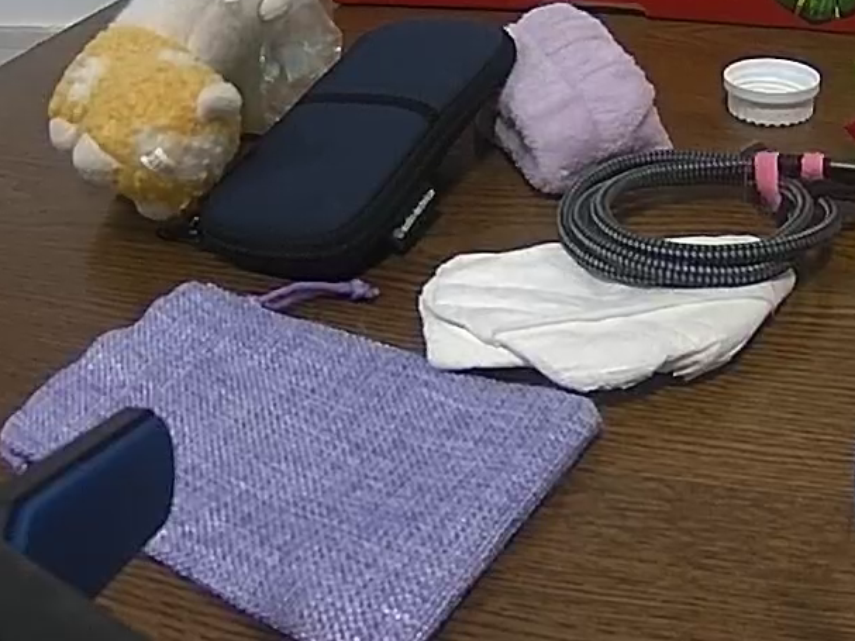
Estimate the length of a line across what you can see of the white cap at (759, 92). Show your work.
Physical size ≈ 4.0 cm
Edge pixels: (723, 92), (819, 92)
Size in the image = 819 - 723 = 96 px
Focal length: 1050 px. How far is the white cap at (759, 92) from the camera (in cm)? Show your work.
Distance from the camera = focal length · physical size / size in the image = 1050 · 4.0 / 96 = 43.8 cm
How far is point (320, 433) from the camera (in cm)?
26.6
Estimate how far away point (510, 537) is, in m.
0.231
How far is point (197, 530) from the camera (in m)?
0.233
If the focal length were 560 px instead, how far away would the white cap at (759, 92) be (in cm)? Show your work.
Distance from the camera = focal length · physical size / size in the image = 560 · 4.0 / 96 = 23.3 cm
